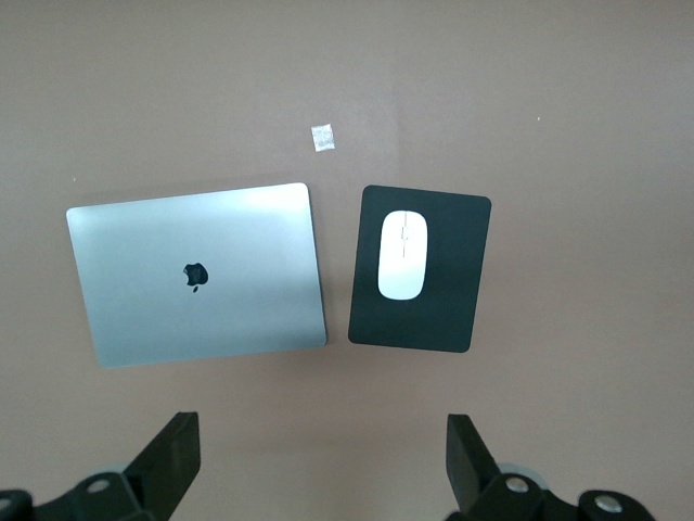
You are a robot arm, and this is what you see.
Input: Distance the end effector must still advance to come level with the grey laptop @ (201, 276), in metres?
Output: 0.367
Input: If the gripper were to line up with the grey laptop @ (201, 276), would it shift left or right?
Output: left
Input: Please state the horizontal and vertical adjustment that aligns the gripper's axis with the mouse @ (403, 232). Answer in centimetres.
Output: 7.7 to the right / 7.1 up
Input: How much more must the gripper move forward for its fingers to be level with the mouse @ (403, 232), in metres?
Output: 0.375
